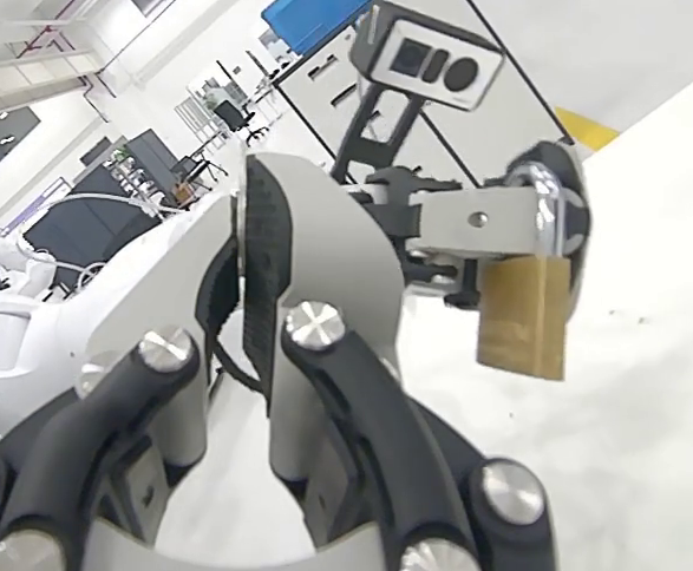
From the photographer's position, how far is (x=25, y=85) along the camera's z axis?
507.5 centimetres

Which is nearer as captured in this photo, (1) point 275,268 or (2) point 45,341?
(1) point 275,268

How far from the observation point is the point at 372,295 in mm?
105

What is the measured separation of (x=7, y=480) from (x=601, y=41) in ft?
10.160

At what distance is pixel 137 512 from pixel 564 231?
137mm

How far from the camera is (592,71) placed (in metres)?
2.530

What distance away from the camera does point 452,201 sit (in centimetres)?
19.0

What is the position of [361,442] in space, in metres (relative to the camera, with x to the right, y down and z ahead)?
(0.002, 0.020, 0.081)

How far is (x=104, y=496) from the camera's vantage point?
2.82 inches

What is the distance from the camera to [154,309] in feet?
0.316

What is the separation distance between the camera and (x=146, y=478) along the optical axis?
0.273ft

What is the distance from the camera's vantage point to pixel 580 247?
0.179 m

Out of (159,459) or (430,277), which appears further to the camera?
(430,277)

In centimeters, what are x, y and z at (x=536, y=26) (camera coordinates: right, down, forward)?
(114.1, -153.7, 344.8)

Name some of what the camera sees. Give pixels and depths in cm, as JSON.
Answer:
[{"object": "padlock", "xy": [523, 315], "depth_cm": 18.0}]

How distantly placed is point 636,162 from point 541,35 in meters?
3.198

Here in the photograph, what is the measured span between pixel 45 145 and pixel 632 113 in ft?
16.469
